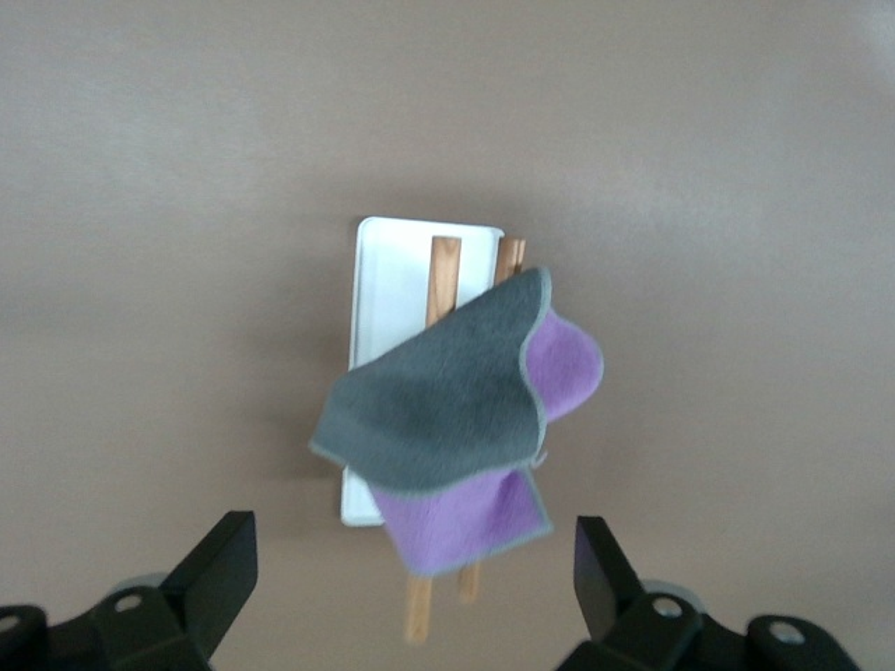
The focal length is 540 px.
how far do the fingers have to go forward to get to the grey cloth located at (445, 408)
0.121 meters along the approach axis.

how much left or right till im lined up with the grey cloth located at (445, 408)
0.007 meters right, roughly.

Along the gripper frame's vertical axis, how far is the grey cloth located at (445, 408) from where the gripper points?
I'd say 0.017 meters up.

